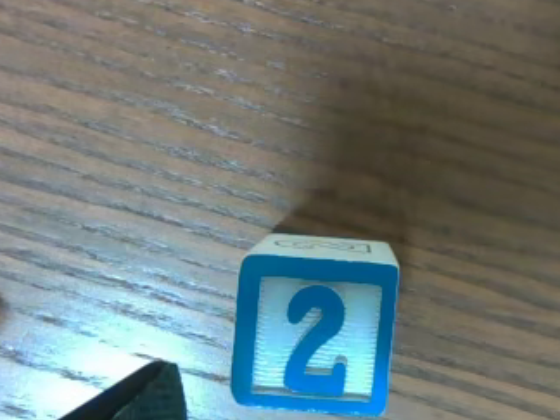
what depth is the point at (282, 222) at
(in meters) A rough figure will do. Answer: 0.13 meters.
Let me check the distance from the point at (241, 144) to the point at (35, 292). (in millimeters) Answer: 60 millimeters.
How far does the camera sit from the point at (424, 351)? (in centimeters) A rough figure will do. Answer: 13 centimeters.
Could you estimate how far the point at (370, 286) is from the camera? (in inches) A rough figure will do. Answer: 4 inches.
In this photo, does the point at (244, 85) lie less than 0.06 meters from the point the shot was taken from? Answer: No.
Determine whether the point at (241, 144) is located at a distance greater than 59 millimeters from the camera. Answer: Yes.
